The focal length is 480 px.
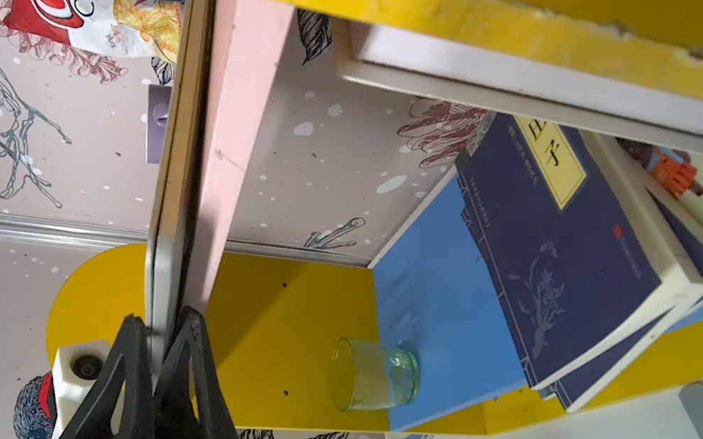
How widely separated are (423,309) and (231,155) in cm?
43.0

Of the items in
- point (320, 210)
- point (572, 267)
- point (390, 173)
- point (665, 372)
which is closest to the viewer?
point (572, 267)

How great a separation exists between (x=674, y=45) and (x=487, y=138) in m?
0.30

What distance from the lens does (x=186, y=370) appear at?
0.23 meters

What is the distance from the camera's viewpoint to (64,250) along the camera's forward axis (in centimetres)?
89.1

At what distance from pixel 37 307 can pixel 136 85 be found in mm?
476

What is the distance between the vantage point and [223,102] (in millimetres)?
120

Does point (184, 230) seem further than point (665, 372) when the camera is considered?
No

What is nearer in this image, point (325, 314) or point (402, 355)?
point (402, 355)

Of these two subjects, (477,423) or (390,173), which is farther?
(390,173)

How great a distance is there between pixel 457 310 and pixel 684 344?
6.86 inches

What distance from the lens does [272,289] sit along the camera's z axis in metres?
0.61

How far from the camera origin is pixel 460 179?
453 millimetres

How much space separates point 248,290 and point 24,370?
1.724 ft

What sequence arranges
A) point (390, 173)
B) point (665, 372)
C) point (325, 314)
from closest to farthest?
1. point (665, 372)
2. point (325, 314)
3. point (390, 173)

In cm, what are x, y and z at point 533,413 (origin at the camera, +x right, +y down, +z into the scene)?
(19.8, 20.5, 56.5)

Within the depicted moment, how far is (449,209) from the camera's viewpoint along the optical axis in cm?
51.4

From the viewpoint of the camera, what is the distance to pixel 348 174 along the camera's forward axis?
872 mm

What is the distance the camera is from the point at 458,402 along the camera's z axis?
46.3cm

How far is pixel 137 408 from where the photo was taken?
18.5cm

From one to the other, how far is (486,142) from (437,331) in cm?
19.1

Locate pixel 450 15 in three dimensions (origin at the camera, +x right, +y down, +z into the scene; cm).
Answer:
(2.0, -4.0, 10.7)

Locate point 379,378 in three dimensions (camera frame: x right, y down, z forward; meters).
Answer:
(0.026, 0.156, 0.504)
